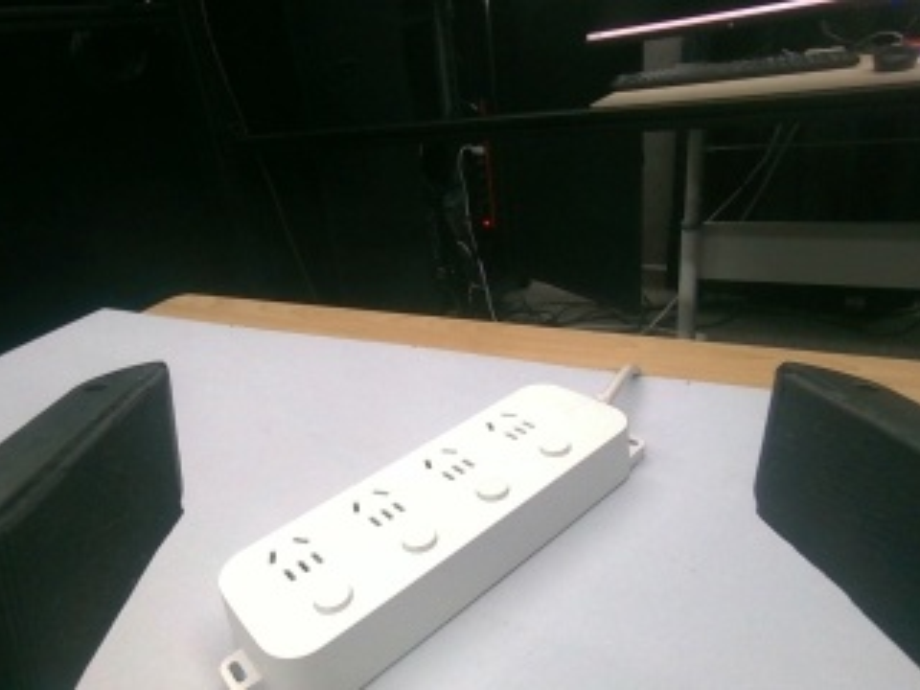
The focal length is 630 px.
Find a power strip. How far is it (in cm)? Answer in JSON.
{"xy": [349, 585], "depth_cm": 23.4}
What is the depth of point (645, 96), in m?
1.183
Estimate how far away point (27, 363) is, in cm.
57.7
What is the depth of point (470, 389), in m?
0.422
